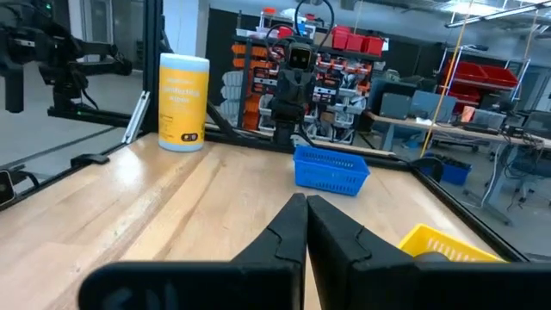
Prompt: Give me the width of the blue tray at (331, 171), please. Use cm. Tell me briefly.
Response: Just about 13.4 cm.

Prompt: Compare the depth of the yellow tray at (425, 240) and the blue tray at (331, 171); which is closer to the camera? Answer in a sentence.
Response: The yellow tray is closest.

